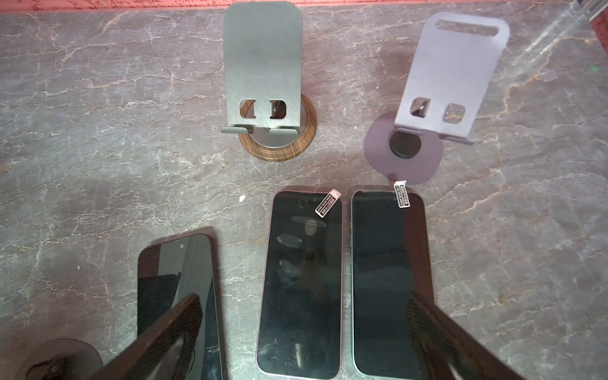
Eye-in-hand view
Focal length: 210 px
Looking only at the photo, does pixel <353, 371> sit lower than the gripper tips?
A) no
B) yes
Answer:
B
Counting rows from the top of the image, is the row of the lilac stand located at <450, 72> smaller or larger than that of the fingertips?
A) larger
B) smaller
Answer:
B
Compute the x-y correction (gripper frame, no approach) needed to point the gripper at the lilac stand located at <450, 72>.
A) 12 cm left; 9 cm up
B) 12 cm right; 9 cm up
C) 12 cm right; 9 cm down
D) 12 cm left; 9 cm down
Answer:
B
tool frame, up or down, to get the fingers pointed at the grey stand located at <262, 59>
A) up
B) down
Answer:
A
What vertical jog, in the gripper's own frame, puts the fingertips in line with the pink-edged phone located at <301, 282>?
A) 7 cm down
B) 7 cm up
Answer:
A
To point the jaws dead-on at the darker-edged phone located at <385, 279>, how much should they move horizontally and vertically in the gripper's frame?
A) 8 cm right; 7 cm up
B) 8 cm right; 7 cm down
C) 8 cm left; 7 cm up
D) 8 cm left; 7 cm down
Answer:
B
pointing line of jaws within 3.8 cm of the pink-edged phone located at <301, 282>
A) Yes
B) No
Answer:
B
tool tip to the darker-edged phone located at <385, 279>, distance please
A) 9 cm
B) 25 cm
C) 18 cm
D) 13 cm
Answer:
D
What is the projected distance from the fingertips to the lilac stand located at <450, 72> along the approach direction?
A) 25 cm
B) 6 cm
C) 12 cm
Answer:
C
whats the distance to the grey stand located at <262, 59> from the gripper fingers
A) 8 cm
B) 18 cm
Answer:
B
